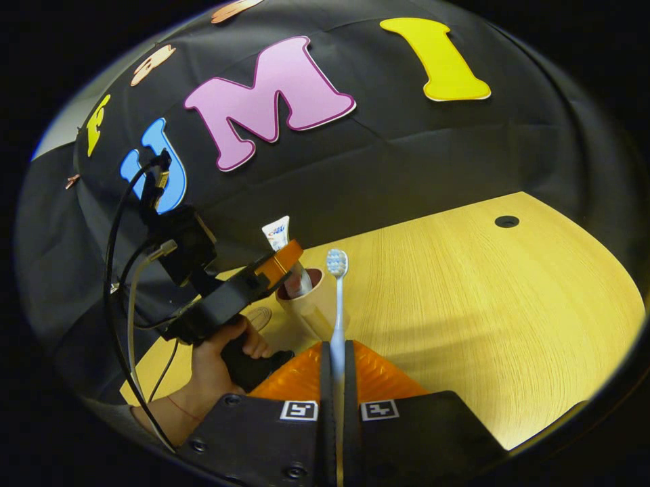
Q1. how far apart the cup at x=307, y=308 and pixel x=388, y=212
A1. about 0.374 m

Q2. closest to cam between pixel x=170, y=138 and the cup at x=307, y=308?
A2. the cup at x=307, y=308

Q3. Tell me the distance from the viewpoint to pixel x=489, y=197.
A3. about 0.414 m

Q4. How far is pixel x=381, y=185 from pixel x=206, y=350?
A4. about 0.468 m

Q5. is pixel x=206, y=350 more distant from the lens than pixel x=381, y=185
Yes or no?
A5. no

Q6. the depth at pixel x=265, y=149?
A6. about 0.435 m

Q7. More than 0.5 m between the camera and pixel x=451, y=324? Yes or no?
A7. no

